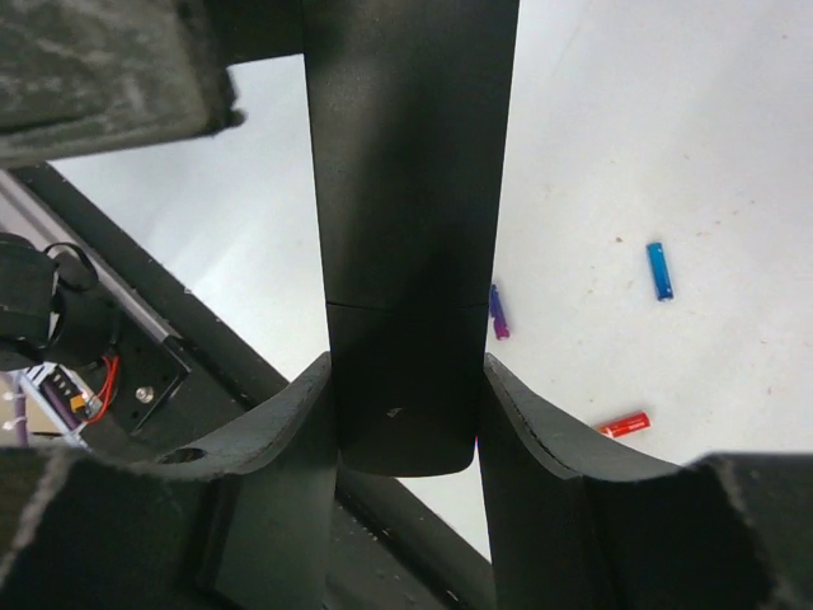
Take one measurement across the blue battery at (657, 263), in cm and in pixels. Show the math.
Actual size: about 4.3 cm
Edges: (653, 243), (666, 298)
Size in the image = sqrt((666 - 653)^2 + (298 - 243)^2) = 57 px
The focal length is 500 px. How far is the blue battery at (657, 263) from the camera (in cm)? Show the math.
Depth = focal length * actual size / size in the image = 500 * 4.3 / 57 = 37.7 cm
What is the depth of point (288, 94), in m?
0.491
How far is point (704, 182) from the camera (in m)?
0.379
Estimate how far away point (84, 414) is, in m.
0.437
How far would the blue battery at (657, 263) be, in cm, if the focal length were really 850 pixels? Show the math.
Depth = focal length * actual size / size in the image = 850 * 4.3 / 57 = 64.1 cm
